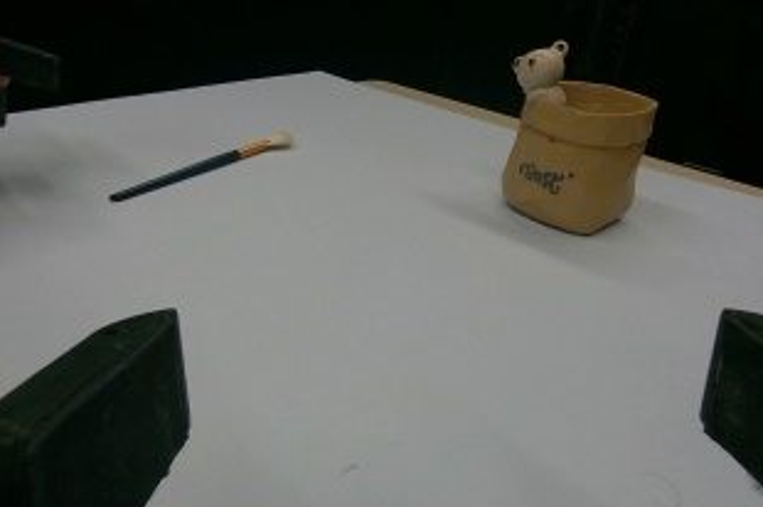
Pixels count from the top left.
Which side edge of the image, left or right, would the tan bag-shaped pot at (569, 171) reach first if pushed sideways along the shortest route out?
right

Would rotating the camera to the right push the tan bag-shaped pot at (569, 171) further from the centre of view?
no

